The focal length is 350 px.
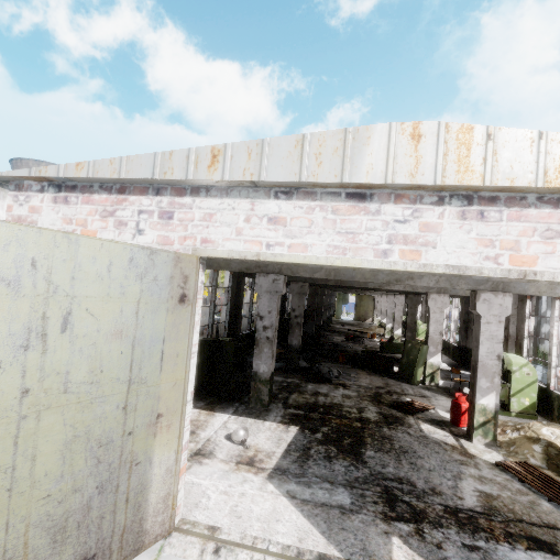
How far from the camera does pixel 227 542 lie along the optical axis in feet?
15.7

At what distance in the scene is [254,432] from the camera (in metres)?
8.54

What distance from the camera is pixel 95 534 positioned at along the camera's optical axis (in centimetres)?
390

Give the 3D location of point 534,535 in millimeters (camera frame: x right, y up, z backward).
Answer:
(3998, -4011, -5663)

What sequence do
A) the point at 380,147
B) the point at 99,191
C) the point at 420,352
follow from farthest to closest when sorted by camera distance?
1. the point at 420,352
2. the point at 99,191
3. the point at 380,147

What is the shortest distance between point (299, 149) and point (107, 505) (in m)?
4.85

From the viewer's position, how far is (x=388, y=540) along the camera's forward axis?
5.19 m

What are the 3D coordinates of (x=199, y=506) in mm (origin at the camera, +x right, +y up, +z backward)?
(-1260, -3541, -5534)

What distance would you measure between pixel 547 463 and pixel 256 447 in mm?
6638

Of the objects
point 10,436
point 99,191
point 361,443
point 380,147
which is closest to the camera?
point 10,436

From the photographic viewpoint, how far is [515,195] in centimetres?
428

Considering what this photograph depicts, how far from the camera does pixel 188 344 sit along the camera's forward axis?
4927mm

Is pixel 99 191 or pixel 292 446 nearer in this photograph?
pixel 99 191

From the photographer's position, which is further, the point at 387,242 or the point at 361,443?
the point at 361,443

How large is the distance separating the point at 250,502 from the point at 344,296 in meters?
48.5

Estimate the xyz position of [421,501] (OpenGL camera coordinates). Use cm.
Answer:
(250, -390, -631)

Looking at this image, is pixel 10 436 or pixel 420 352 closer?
pixel 10 436

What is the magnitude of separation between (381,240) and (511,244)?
1495 mm

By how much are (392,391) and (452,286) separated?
5.82 meters

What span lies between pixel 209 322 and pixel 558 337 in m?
12.3

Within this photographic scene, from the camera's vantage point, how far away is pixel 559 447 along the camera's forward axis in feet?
27.8

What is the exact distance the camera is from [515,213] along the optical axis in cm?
427

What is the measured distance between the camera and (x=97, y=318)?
376 centimetres
